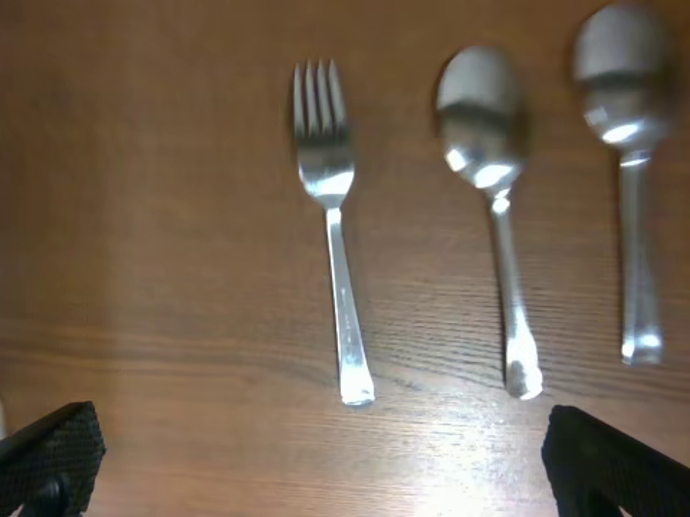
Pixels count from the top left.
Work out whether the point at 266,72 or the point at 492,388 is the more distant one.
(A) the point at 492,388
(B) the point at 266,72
A
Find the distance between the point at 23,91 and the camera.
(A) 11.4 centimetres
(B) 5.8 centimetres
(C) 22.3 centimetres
C
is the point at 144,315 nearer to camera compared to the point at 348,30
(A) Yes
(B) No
B
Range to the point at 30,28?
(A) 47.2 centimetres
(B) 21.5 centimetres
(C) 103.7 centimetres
B
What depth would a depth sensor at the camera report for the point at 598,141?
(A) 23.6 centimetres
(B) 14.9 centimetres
A
